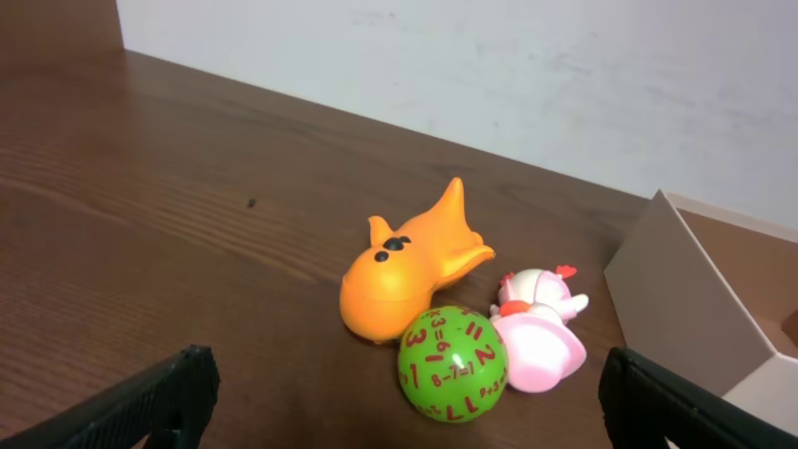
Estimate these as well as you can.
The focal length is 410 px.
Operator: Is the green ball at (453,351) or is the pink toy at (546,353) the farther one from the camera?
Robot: That's the pink toy.
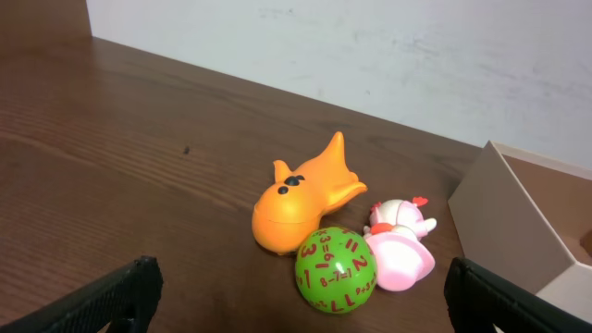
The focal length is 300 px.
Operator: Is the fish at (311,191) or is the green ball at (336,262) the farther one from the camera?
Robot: That's the fish.
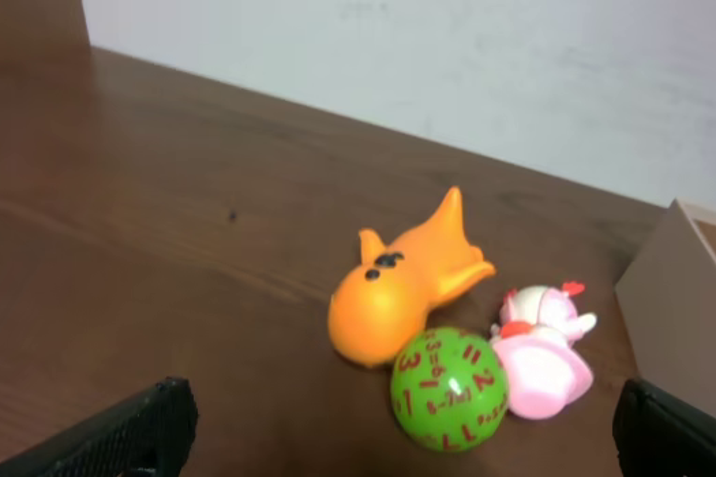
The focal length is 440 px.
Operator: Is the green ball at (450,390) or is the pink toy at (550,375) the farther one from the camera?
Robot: That's the pink toy.
